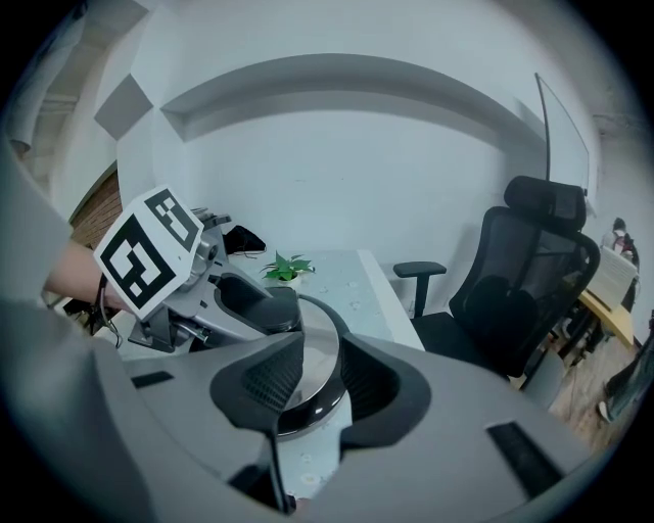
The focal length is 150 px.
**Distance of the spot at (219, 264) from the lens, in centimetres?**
The spot at (219, 264) sits about 17.2 centimetres away.

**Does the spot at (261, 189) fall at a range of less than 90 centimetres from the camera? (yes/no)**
yes

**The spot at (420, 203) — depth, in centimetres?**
Around 61.4 centimetres.

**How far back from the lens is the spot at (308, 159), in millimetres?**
551 millimetres from the camera.

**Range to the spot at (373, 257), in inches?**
21.5 inches, roughly.

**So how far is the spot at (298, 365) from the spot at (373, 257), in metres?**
About 0.494 metres.

